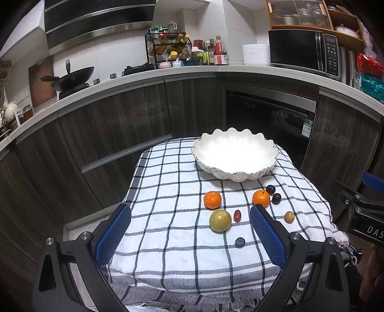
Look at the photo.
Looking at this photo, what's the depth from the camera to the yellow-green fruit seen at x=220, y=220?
Around 27.6 cm
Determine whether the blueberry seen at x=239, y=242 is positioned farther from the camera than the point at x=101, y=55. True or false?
False
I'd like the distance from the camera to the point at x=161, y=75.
Around 64.9 cm
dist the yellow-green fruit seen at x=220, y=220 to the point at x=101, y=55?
Around 134.3 cm
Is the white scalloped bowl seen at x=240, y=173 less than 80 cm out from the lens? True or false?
True
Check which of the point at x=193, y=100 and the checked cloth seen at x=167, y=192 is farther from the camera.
The point at x=193, y=100
